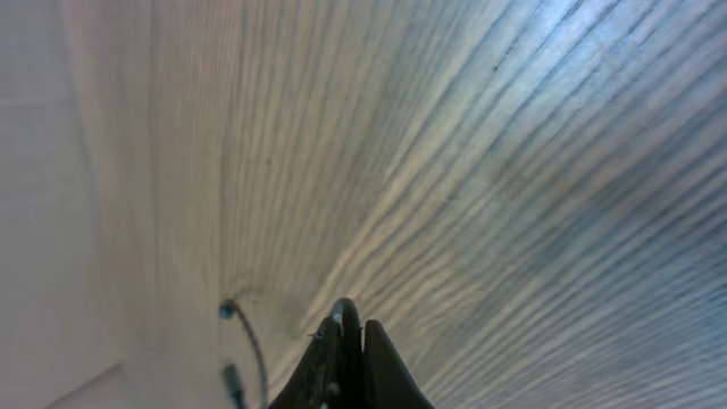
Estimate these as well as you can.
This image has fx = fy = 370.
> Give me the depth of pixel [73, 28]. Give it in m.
0.349
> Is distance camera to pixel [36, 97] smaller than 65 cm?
Yep
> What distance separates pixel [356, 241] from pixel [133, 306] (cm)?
59.1
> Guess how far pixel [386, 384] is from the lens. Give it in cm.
6.1
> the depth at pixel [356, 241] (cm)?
21.5
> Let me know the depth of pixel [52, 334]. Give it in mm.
685
